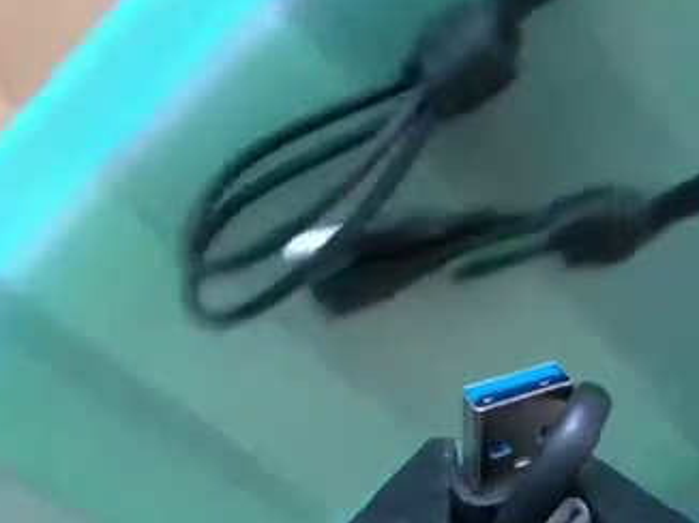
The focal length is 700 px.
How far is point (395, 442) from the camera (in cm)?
19.7
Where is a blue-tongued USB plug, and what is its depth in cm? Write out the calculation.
Position in the image: (513, 414)
Opposite edges: (464, 440), (565, 411)
Span in the image = sqrt((565 - 464)^2 + (440 - 411)^2) = 105 px
Actual span ≈ 1.3 cm
Distance from the camera = focal length * actual span / span in the image = 700 * 1.3 / 105 = 8.7 cm
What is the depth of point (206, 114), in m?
0.155
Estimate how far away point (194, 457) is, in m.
0.194
